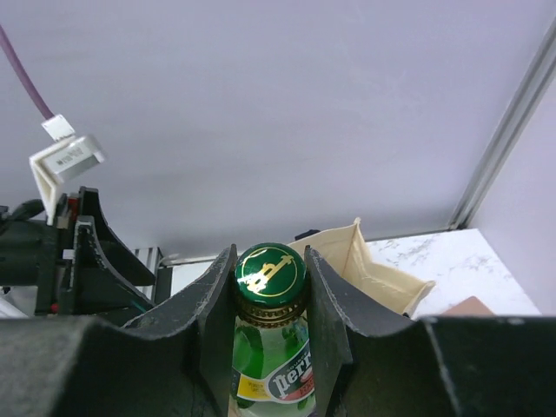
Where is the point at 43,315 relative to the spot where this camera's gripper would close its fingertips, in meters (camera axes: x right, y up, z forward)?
(-0.185, -0.065, 0.120)

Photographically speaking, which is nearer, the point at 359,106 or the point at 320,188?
the point at 359,106

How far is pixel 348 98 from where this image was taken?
56.5 centimetres

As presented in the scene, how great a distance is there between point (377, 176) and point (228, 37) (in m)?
0.398

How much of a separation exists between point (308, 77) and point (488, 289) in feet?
1.797

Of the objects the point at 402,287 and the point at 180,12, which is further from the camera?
the point at 180,12

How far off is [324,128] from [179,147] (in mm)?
256

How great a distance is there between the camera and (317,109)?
572mm

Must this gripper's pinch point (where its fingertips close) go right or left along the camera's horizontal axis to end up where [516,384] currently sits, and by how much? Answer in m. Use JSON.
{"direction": "right", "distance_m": 0.024}

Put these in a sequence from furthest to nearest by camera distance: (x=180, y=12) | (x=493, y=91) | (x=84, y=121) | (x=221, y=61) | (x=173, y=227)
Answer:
(x=173, y=227) > (x=493, y=91) > (x=84, y=121) > (x=221, y=61) > (x=180, y=12)

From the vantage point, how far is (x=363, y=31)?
0.491m

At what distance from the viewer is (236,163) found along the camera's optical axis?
0.629 metres

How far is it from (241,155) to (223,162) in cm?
3.5

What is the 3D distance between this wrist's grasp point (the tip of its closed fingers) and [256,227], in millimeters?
613

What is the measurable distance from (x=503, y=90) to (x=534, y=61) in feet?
0.190

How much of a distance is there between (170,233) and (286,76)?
1.365ft

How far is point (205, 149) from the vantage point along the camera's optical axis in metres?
0.600

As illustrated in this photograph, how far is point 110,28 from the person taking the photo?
44.4 centimetres

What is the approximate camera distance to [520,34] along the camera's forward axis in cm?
52.5

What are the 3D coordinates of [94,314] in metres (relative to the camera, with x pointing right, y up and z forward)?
(-0.149, -0.087, 0.276)

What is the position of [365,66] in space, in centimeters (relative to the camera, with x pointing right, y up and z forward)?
(13.9, 22.4, 52.9)

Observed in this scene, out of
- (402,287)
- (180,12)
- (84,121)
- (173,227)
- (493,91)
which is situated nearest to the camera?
(402,287)

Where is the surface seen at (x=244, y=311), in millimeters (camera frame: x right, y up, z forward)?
(-8, -24, 80)

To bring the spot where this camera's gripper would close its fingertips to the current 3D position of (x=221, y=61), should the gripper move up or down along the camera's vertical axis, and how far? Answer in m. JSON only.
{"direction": "up", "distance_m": 0.237}

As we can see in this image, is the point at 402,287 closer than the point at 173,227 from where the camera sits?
Yes

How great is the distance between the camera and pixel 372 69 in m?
0.534

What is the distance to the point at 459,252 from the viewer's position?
0.745 meters
